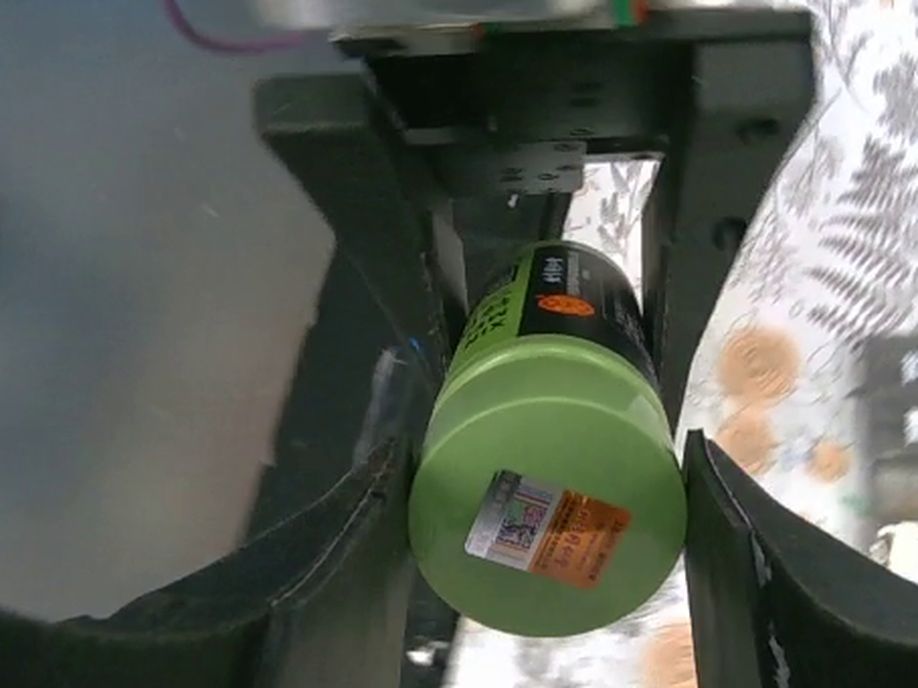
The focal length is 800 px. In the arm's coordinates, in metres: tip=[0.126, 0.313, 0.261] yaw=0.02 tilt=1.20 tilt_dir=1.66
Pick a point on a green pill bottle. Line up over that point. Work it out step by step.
Green pill bottle: pixel (546, 496)
Where the gripper would land: (555, 457)
Offset right in the image ≈ 0.000 m
Offset up in the image ≈ -0.009 m
Image right, in the arm's axes = (cos(yaw), sin(yaw)) = (cos(0.02), sin(0.02)) = (1.000, 0.020)
Image up, in the arm's axes = (-sin(yaw), cos(yaw)) = (-0.020, 1.000)
Move = offset right × image right + offset up × image up = 0.000 × (1.000, 0.020) + (-0.009) × (-0.020, 1.000) = (0.000, -0.009) m
Target = tip + move = (0.126, 0.313) + (0.000, -0.009) = (0.126, 0.304) m
Distance to move = √(0.000² + (-0.009)²) = 0.009 m
Lined up already (within 0.02 m)? 0.009 < 0.02, so yes
